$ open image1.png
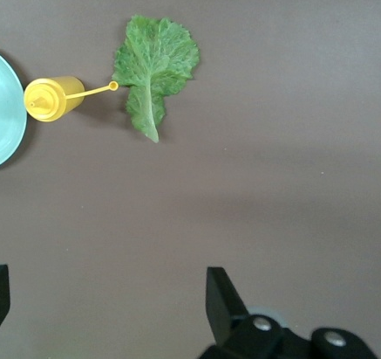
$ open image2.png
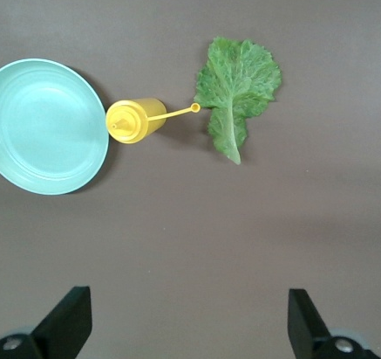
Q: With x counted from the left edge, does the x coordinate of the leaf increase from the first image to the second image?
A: yes
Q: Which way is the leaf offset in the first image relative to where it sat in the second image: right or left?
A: left
